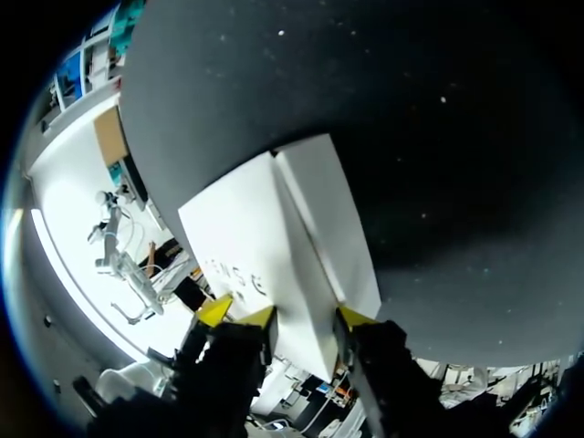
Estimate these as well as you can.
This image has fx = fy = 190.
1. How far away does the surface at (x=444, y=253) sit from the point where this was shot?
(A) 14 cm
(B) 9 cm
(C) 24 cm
B
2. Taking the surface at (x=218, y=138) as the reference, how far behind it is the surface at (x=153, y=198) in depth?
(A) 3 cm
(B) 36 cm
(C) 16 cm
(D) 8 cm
B
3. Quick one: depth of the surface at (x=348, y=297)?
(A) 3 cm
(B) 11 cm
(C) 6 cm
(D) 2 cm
B
